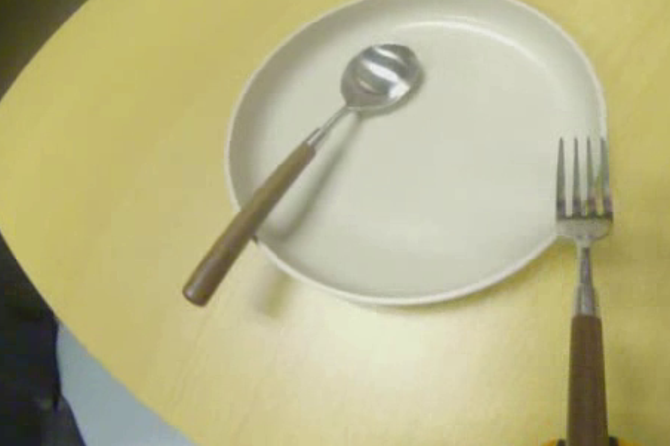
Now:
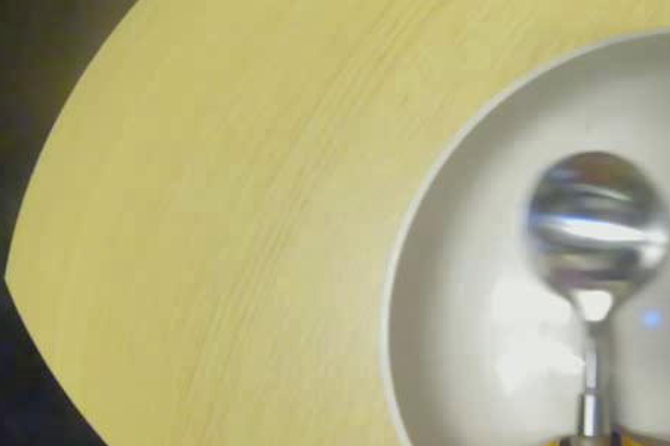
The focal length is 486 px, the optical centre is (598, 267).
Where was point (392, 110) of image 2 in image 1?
[271, 40]
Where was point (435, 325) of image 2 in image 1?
[257, 126]
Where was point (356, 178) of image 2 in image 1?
[242, 73]
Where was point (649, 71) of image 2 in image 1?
[399, 16]
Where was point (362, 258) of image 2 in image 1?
[232, 111]
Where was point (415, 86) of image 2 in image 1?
[286, 29]
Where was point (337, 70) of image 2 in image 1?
[248, 20]
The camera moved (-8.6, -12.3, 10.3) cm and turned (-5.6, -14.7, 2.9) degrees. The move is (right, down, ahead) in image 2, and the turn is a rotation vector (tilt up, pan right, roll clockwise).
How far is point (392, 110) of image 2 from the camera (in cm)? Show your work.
Match in image 1: (271, 40)
Lens distortion: too large to triangulate
Depth by eye ≈ 17.3 cm
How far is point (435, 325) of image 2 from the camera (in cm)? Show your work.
Match in image 1: (257, 126)
Lens distortion: too large to triangulate
Depth by eye ≈ 13.9 cm
